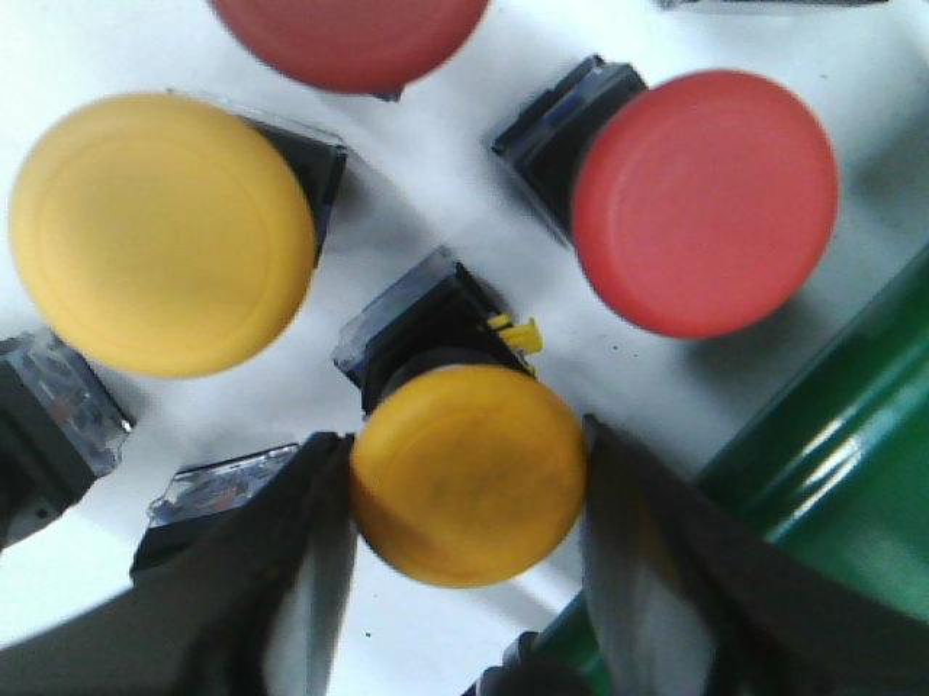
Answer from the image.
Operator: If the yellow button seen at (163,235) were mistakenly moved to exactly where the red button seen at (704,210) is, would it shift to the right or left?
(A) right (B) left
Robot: A
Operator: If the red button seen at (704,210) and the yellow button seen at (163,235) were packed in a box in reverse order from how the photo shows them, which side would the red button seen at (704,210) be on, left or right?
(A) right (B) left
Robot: B
